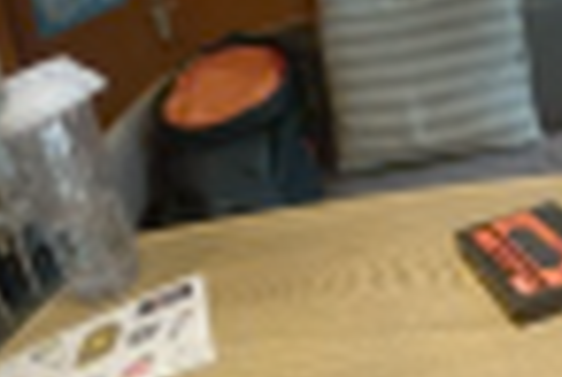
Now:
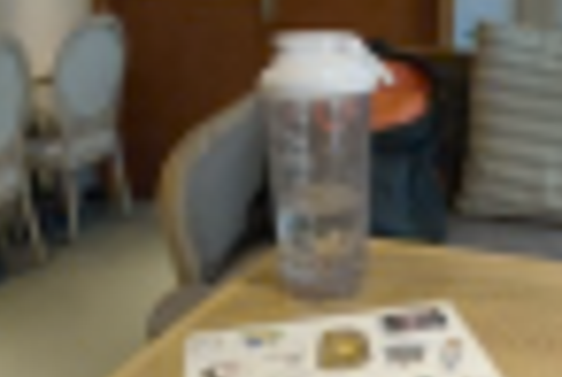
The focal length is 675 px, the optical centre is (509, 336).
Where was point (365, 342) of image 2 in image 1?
[117, 332]
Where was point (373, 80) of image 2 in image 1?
[78, 93]
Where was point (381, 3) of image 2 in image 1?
out of view
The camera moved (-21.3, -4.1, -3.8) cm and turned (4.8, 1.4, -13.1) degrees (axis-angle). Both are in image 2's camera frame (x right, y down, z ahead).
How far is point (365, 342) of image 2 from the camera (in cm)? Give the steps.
Same point in image 1: (117, 332)
Lens distortion: too large to triangulate
Depth by eye ≈ 50.8 cm
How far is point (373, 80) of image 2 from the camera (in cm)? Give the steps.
Same point in image 1: (78, 93)
Lens distortion: too large to triangulate
Depth by eye ≈ 49.8 cm
